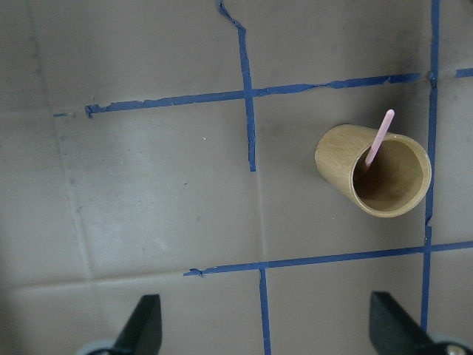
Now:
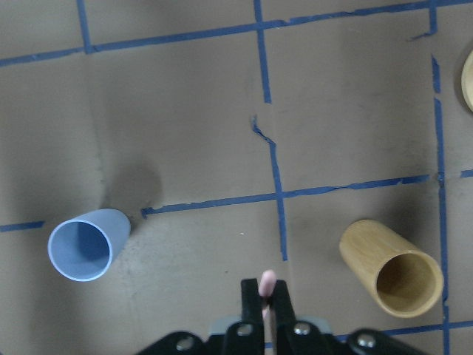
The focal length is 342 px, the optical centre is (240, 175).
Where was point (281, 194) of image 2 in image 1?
[250, 91]
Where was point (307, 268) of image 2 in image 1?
[278, 180]
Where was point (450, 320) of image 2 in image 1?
[432, 242]
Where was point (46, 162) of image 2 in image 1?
out of view
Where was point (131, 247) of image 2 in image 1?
[75, 152]
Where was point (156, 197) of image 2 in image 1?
[103, 92]
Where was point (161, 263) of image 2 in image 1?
[110, 172]
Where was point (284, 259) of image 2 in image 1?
[252, 169]
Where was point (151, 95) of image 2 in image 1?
out of view
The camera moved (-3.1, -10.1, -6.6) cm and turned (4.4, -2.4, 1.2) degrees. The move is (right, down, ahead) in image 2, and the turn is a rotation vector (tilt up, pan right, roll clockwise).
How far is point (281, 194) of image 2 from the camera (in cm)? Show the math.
Same point in image 1: (250, 91)
Lens distortion: small
Without the rotation = (250, 91) rotated by (-4.4, 2.4, -1.2) degrees = (263, 118)
Shift in y = 118 − 194 = -76 px
Pixels from centre = 118 − 175 = -57 px
Depth = (focal length × move down − pixels from centre × move ahead) / shift = (342 × (-10.1) − (-57) × (-6.6)) / (-76) = (-3454.2 − 376.2) / (-76) = -3830.4 / (-76) = 50.4 cm
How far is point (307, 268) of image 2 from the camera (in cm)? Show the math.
Same point in image 1: (278, 180)
Lens distortion: small
Without the rotation = (278, 180) rotated by (-4.4, 2.4, -1.2) degrees = (293, 205)
Shift in y = 205 − 268 = -63 px
Pixels from centre = 205 − 175 = 30 px
Depth = (focal length × move down − pixels from centre × move ahead) / shift = (342 × (-10.1) − 30 × (-6.6)) / (-63) = (-3454.2 − (-198)) / (-63) = -3256.2 / (-63) = 51.7 cm
